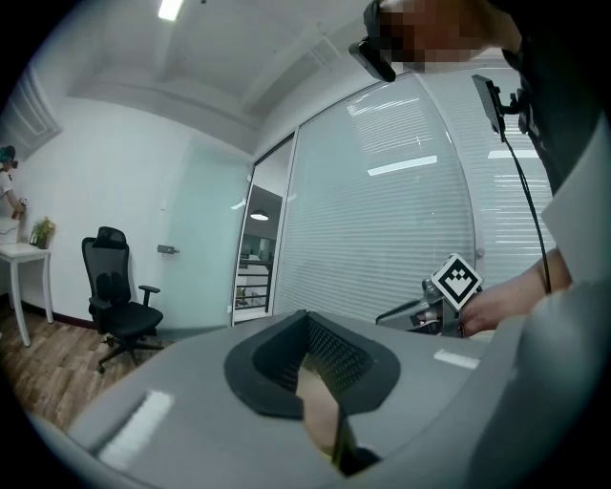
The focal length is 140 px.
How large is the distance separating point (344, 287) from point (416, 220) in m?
0.457

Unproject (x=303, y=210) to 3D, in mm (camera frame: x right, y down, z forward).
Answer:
(-10, -224, 989)

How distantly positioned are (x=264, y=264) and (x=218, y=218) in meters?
1.046

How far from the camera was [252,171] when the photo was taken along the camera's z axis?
73.79 inches

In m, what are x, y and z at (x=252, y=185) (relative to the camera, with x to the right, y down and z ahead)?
(-0.731, -0.801, 1.885)

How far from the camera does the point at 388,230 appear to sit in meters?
0.593

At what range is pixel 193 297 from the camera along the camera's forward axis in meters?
1.362

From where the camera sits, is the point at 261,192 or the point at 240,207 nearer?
the point at 240,207

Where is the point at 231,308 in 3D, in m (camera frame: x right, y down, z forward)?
(-0.953, 0.869, 1.669)

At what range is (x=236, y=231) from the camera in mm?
1750

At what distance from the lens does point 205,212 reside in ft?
4.847

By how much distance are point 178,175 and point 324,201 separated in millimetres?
1661

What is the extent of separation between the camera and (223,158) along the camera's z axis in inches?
62.23

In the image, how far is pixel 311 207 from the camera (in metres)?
0.939

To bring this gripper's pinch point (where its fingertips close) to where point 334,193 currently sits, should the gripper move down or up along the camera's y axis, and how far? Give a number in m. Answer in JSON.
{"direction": "up", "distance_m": 0.348}

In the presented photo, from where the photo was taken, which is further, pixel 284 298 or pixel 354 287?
pixel 284 298

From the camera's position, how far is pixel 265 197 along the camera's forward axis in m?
2.604

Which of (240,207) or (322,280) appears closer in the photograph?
(322,280)

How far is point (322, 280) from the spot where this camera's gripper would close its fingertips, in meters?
0.706

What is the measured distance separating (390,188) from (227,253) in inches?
70.16

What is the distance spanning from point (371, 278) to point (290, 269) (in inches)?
21.36

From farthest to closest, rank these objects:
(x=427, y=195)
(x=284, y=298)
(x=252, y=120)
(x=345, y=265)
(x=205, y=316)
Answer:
(x=252, y=120) > (x=205, y=316) > (x=284, y=298) > (x=345, y=265) > (x=427, y=195)

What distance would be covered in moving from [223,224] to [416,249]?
1.858 m

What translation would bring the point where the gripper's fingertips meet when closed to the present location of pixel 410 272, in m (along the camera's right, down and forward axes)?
(0.423, 0.069, 0.390)

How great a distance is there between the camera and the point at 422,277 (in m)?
0.465

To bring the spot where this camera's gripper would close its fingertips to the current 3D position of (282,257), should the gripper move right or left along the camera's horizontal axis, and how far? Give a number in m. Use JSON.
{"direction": "left", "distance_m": 0.175}

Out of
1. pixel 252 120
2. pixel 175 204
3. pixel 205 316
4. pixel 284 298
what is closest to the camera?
pixel 284 298
